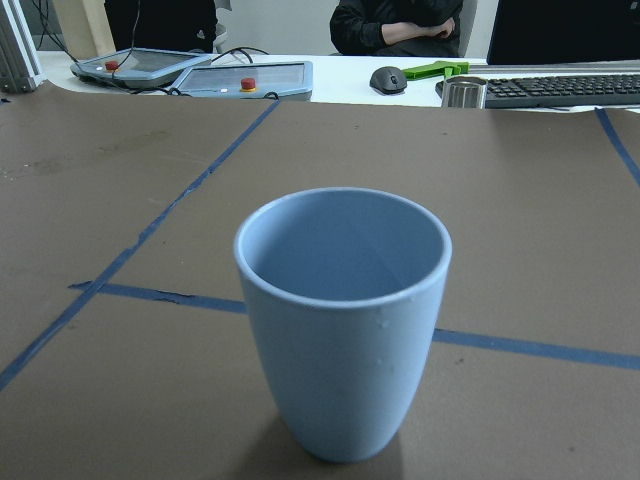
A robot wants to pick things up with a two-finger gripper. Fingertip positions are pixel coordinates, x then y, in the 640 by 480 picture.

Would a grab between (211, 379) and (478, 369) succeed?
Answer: No

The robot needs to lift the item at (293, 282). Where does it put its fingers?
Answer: [[231, 297], [457, 296]]

